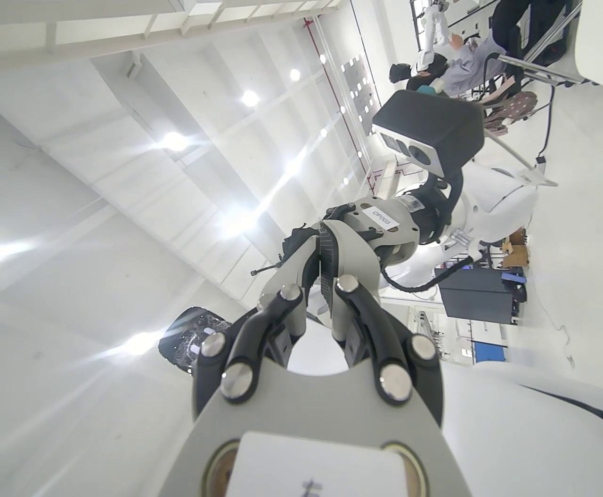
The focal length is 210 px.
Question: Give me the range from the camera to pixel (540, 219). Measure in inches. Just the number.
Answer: 107.7

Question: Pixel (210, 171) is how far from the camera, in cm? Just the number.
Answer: 498.9

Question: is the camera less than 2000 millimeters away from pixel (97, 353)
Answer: no

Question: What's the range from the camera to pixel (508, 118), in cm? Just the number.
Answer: 174.6

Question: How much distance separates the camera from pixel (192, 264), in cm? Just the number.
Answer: 466.3

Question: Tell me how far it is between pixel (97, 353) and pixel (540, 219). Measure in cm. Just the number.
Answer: 718.4

